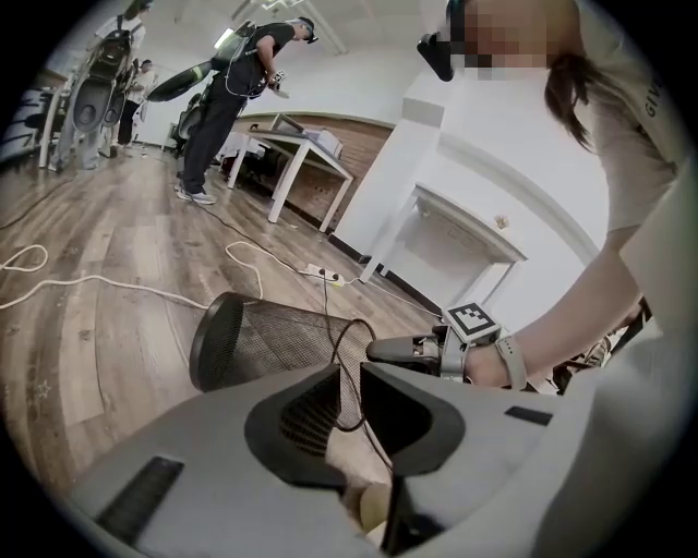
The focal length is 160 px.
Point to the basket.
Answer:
(273, 342)

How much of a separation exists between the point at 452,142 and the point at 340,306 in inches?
70.77

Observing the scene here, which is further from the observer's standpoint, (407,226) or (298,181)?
(298,181)

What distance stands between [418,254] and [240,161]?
91.99 inches

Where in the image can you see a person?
[229,98]

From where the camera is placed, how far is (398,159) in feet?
4.263

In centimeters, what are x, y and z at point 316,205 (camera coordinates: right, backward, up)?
(-43.7, -200.4, 98.9)

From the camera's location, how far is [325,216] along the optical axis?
1953 mm

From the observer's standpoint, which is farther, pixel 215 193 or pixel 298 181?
pixel 298 181

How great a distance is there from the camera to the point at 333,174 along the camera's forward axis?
1839mm

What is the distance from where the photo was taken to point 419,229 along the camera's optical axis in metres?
1.461

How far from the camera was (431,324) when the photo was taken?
4.024ft

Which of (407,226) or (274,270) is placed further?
(407,226)

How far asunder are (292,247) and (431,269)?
1.231 meters

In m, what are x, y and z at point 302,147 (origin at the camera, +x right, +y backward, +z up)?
(-0.373, -1.050, 1.046)

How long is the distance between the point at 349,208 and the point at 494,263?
1455 millimetres

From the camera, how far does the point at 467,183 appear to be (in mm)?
1199

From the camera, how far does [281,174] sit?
217.7 centimetres

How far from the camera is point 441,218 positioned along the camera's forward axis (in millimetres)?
1336
